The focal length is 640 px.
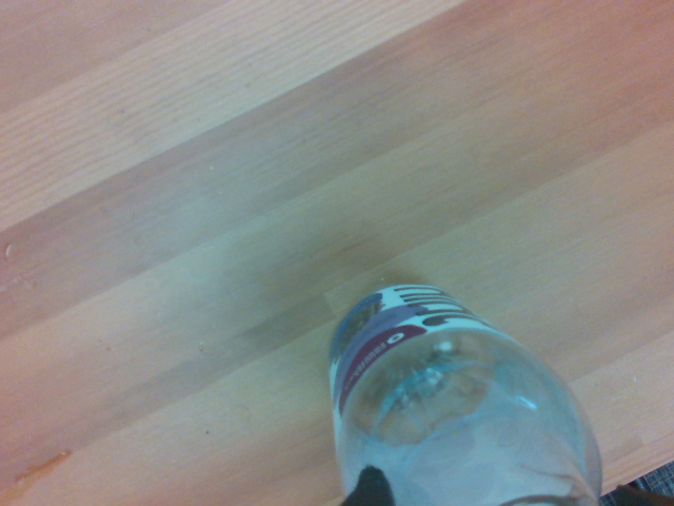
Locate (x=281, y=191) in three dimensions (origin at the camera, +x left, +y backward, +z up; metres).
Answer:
(0.026, -0.288, 0.025)

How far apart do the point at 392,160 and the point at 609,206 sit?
103 mm

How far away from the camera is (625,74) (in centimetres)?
29.4

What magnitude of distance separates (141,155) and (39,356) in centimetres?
10.0

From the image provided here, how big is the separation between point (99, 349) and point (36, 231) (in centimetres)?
5.9

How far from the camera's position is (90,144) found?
0.927ft

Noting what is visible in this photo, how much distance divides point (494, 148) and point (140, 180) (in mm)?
160

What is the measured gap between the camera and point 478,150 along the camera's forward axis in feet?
0.959

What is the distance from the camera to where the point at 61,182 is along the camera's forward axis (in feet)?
0.928

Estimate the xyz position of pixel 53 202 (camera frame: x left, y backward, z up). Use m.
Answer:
(0.125, -0.283, 0.019)

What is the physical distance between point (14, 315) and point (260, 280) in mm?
109

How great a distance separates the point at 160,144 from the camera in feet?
0.934

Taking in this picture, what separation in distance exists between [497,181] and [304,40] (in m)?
0.108

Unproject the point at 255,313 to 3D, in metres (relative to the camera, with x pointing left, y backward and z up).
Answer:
(0.038, -0.291, -0.030)

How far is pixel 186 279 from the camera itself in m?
0.288

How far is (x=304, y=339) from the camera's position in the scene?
29.3 cm

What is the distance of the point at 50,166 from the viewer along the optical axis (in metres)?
0.282

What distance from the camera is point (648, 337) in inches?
11.94
